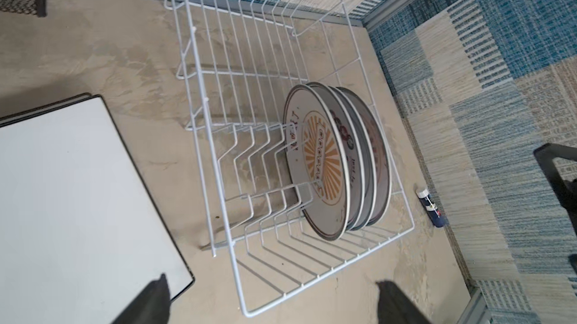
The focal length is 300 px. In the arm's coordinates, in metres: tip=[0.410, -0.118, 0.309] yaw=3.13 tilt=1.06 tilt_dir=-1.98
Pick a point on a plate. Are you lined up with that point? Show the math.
Plate: pixel (314, 150)
Where the gripper would land if it went straight down: (111, 295)
Gap right in the image ≈ 0.215 m
Gap up in the image ≈ 0.168 m
Image right, in the arm's axes = (cos(yaw), sin(yaw)) = (cos(3.13), sin(3.13)) = (-1.000, 0.012)
Image up, in the arm's axes = (-sin(yaw), cos(yaw)) = (-0.012, -1.000)
Move = gap right × image right + gap up × image up = 0.215 × (-1.000, 0.012) + 0.168 × (-0.012, -1.000) = (-0.217, -0.165) m
Target = tip + move = (0.410, -0.118) + (-0.217, -0.165) = (0.193, -0.283) m
Length of the move = √((-0.217)² + (-0.165)²) = 0.273 m
Lined up (within 0.02 m)? 0.273 ≥ 0.02, so no
